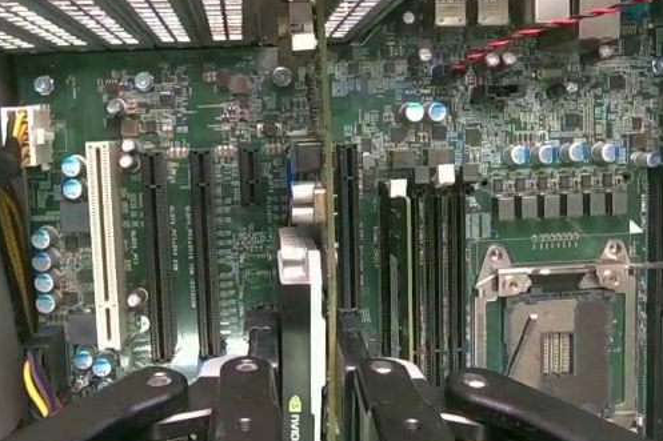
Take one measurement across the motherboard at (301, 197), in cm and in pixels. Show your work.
True size ≈ 27.9 cm
Edges: (27, 182), (650, 217)
Size in pixels = √((650 - 27)² + (217 - 182)²) = 624 px
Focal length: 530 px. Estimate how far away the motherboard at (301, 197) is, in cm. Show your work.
Distance = focal length · true size / size in pixels = 530 · 27.9 / 624 = 23.7 cm
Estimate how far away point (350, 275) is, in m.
0.229
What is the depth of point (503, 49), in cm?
22.6
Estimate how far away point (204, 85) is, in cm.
22.5
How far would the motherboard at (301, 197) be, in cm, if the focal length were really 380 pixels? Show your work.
Distance = focal length · true size / size in pixels = 380 · 27.9 / 624 = 17.0 cm
